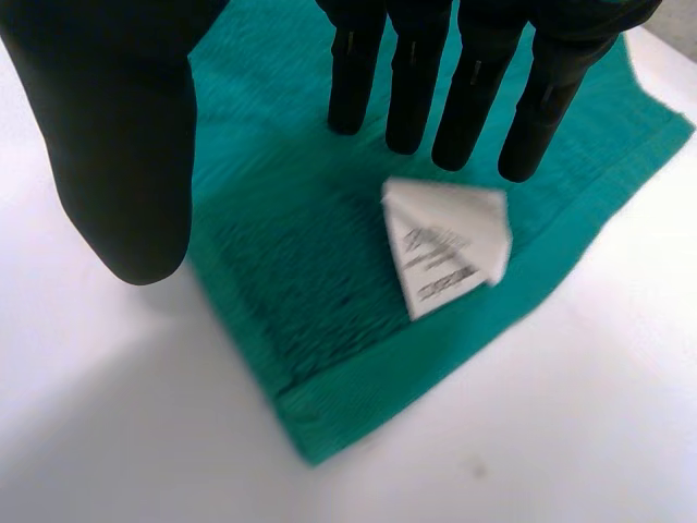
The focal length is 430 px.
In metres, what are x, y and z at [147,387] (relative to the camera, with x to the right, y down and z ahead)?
(-0.049, 0.032, 0.106)

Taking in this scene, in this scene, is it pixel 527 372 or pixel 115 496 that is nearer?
pixel 115 496

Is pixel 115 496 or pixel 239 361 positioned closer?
pixel 115 496

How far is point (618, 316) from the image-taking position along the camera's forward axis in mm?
180

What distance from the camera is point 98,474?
9.3cm

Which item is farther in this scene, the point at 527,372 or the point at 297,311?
the point at 527,372

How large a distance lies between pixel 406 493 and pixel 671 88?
1.551ft

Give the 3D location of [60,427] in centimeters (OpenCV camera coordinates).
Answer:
(-6.4, 3.8, 9.6)

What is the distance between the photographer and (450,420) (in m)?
0.126

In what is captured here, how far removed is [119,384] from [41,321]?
2.6 centimetres

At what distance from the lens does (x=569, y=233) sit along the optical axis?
0.629 ft

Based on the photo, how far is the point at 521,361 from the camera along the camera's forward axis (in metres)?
0.147

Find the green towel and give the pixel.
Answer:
(294, 272)

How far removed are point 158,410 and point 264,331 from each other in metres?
0.033

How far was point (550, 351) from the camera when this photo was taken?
0.155 meters

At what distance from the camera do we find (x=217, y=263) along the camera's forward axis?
4.95 inches

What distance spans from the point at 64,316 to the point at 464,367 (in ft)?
0.379

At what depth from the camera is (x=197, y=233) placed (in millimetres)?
129
